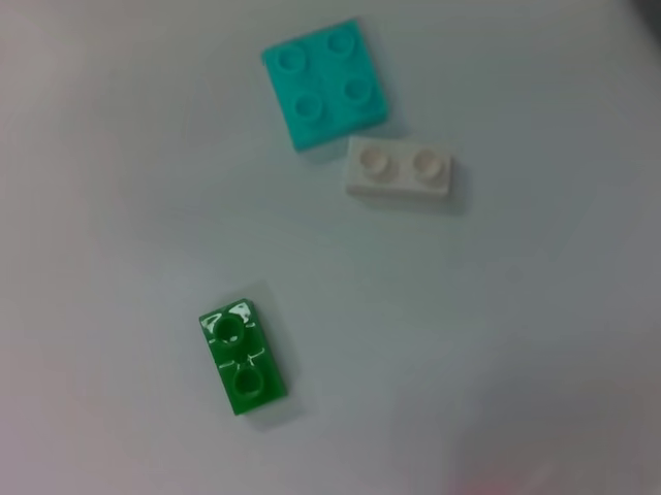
**What distance is the surface at (156, 301) from the camera at?**
Maybe 0.194 meters.

**Find the real distance, not the image one, between the surface at (285, 322) and the surface at (353, 80).**
I get 0.078 meters.

**From this vantage point, how far off is the surface at (99, 312)?**
0.194 meters.

**Give me the range from the camera to the surface at (353, 80).**
About 0.196 meters.

**is the surface at (502, 361) further away than 0.4 meters from cam
Write 1 for yes and 0 for no.**
0

